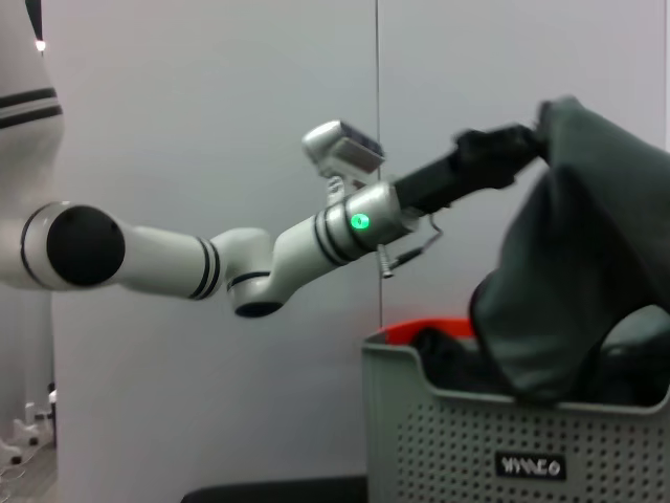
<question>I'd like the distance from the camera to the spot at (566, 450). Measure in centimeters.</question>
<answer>53.4 cm</answer>
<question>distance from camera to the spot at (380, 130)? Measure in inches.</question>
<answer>33.2 in</answer>
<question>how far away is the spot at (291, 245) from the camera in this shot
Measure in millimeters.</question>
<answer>621 mm</answer>
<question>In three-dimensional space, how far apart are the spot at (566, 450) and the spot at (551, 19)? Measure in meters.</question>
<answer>0.584 m</answer>
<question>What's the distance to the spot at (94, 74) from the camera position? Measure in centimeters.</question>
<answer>81.0 cm</answer>
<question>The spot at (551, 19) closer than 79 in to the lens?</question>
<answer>yes</answer>
